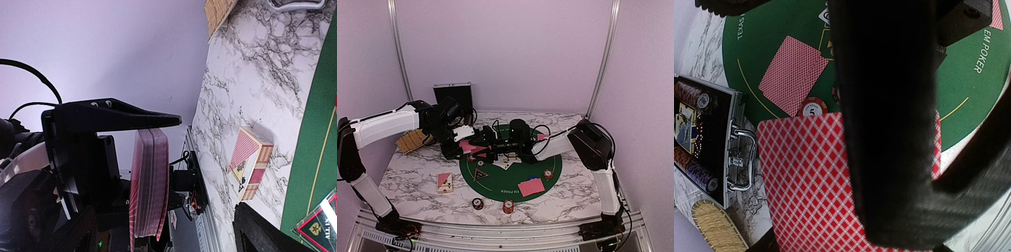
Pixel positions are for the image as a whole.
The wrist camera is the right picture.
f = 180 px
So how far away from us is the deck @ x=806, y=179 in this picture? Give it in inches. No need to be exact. 2in
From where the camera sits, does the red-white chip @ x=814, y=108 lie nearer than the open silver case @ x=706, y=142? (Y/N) Y
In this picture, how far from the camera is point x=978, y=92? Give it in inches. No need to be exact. 7in
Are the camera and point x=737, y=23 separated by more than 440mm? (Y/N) N
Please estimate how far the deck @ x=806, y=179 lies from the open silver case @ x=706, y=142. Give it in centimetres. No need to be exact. 32cm
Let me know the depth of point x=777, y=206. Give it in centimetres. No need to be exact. 6cm
